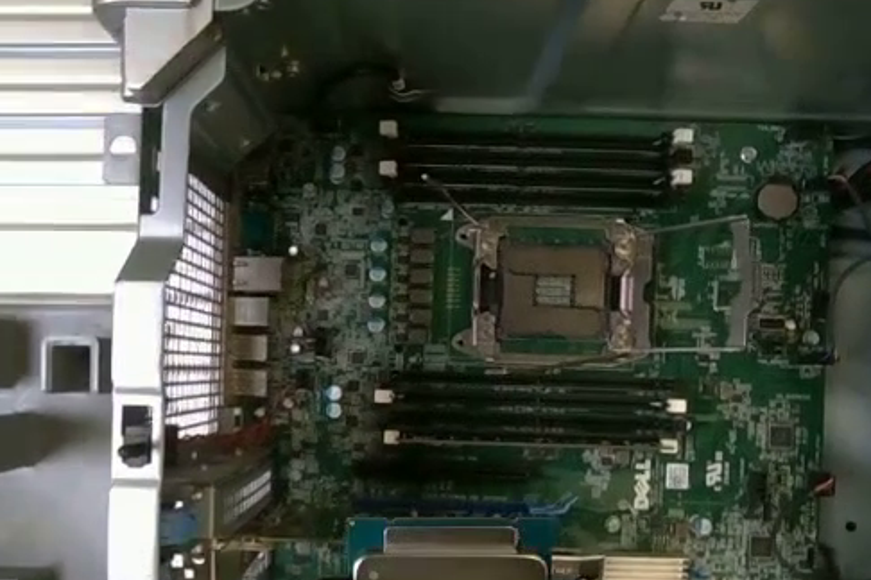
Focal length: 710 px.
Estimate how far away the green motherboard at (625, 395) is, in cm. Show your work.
Actual size ~ 28.9 cm
Opposite edges: (269, 385), (821, 401)
Size in the image = sqrt((821 - 269)**2 + (401 - 385)**2) = 552 px
Depth = focal length * actual size / size in the image = 710 * 28.9 / 552 = 37.2 cm
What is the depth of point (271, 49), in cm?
28.2
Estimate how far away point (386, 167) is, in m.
0.353
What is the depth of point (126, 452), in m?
0.223
